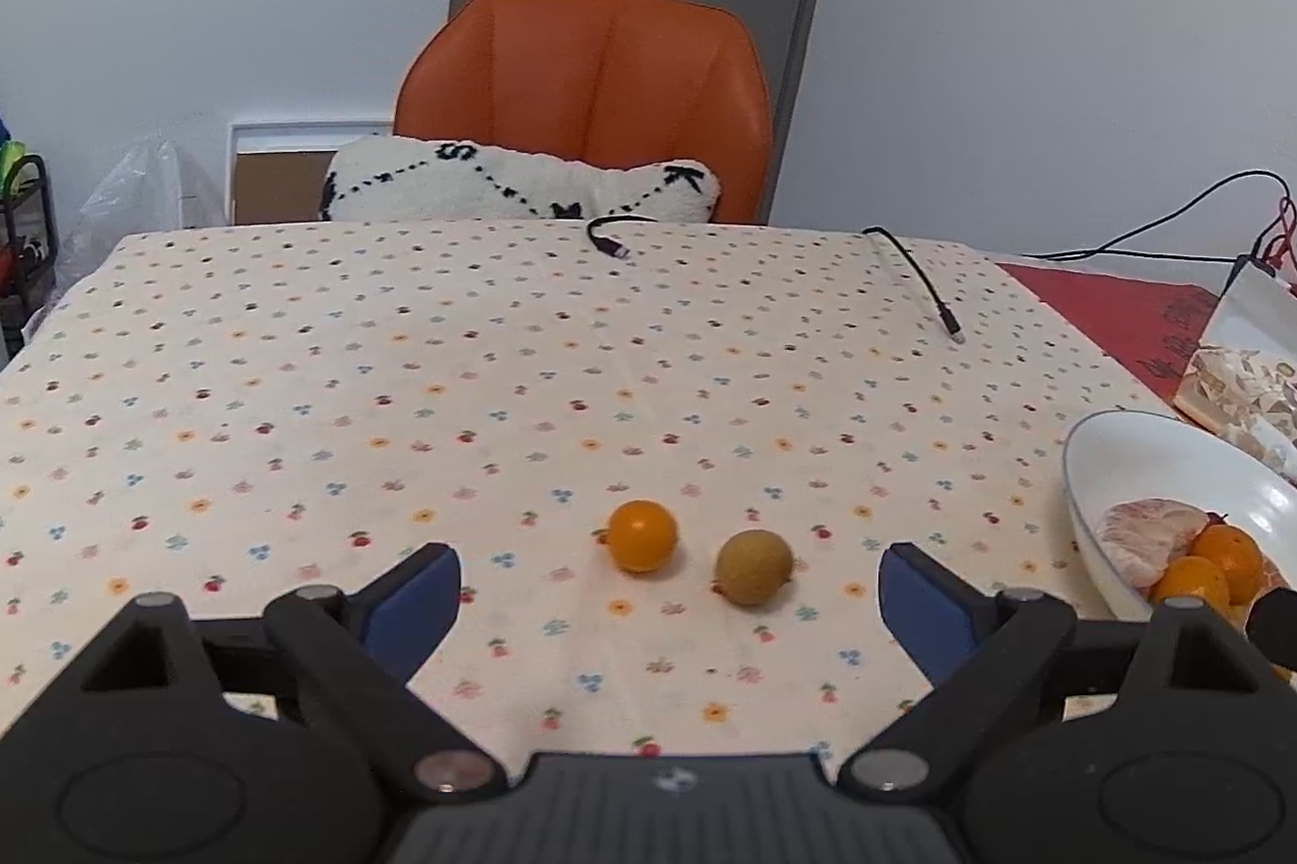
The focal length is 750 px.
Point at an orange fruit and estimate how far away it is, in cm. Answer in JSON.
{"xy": [641, 536], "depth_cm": 24.6}
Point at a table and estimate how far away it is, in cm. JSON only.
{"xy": [381, 390], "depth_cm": 31.8}
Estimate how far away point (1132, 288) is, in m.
0.690
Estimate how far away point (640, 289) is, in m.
0.451
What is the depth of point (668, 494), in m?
0.294
